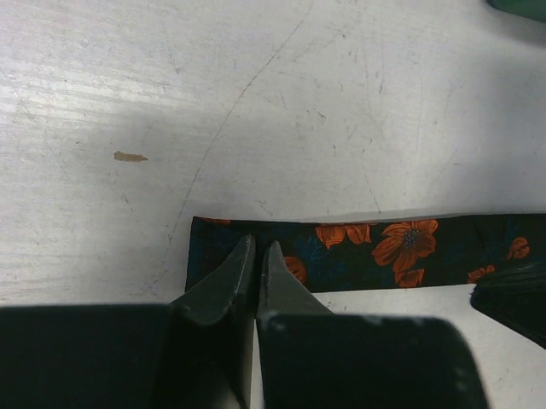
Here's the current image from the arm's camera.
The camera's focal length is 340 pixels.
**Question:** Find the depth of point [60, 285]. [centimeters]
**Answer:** Depth: 13.3 centimeters.

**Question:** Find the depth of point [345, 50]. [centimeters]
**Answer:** Depth: 16.3 centimeters.

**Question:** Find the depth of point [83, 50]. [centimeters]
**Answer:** Depth: 12.2 centimeters.

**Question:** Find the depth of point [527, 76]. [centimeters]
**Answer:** Depth: 21.6 centimeters.

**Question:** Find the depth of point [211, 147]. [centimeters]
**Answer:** Depth: 14.6 centimeters.

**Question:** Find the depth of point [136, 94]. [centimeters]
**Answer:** Depth: 13.1 centimeters.

